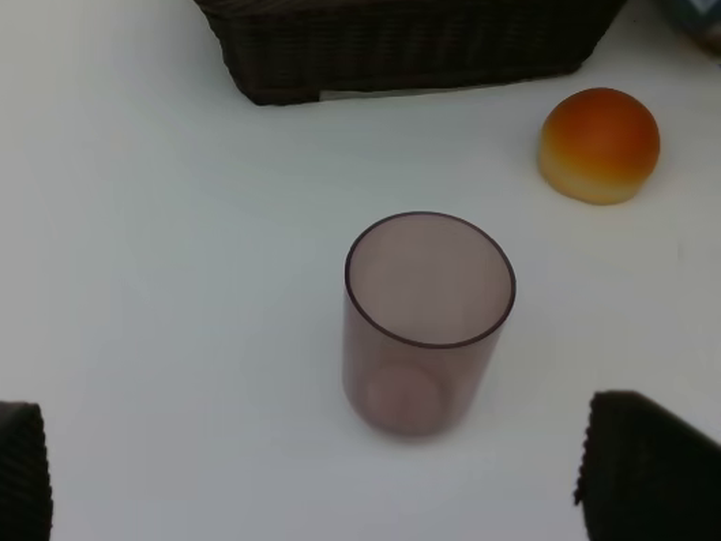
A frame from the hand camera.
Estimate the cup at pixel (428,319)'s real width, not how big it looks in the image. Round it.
That'd be about 7 cm.
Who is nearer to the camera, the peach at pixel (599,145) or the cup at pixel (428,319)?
That's the cup.
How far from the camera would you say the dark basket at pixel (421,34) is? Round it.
It's roughly 49 cm from the lens.
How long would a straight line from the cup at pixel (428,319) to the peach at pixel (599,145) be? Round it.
Around 15 cm, point to point.
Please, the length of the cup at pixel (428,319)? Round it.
10 cm or so.
